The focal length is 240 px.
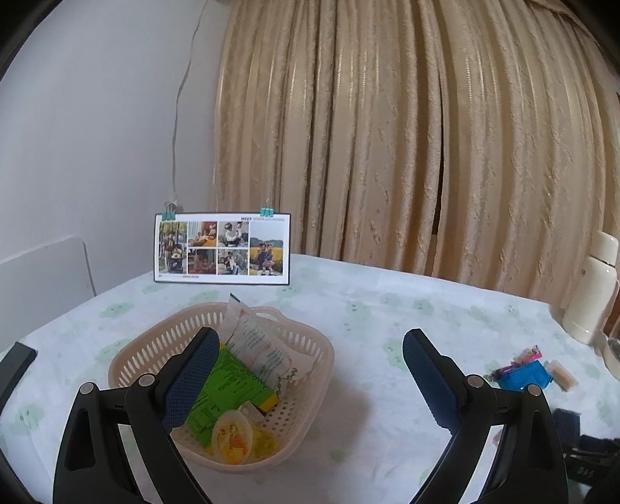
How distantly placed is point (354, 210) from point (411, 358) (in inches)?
32.29

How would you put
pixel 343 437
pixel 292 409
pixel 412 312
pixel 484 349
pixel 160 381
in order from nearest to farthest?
pixel 160 381, pixel 343 437, pixel 292 409, pixel 484 349, pixel 412 312

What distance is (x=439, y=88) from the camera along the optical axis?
0.658 m

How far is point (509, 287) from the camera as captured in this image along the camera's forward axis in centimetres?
78.5

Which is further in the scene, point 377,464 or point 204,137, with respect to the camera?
point 204,137

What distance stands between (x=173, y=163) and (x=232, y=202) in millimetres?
349

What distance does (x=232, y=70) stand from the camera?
0.936 meters

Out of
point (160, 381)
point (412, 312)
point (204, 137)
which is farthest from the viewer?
point (204, 137)

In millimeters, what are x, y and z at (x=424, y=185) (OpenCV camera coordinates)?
(417, -248, 788)

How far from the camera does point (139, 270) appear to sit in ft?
2.662

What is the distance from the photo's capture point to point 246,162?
3.476 ft

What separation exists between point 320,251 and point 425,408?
816mm

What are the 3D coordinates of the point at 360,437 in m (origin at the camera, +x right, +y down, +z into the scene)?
(0.046, 0.166, 0.166)

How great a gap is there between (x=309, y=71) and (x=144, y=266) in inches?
41.73

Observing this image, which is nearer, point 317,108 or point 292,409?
point 292,409

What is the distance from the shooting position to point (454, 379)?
0.063 m

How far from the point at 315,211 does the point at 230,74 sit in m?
0.876

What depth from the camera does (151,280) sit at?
0.421 m

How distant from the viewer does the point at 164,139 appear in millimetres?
809

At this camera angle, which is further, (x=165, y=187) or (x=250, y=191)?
(x=250, y=191)

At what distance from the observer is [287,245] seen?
47.2 centimetres

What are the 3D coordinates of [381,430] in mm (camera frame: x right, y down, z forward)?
(67, 166, 172)

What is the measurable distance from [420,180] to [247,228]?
0.661m
